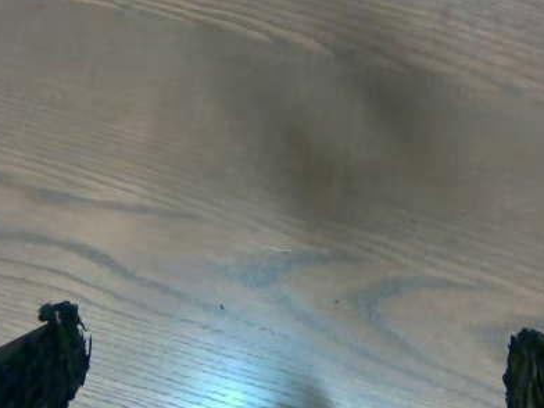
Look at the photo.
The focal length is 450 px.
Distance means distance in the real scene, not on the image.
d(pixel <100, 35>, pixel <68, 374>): 417 mm.
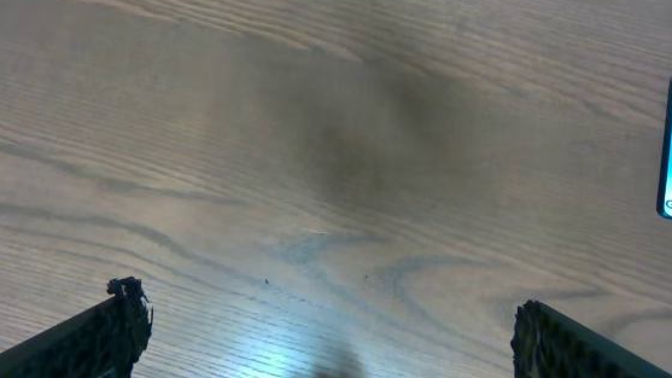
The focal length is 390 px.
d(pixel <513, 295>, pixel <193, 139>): 356 mm.
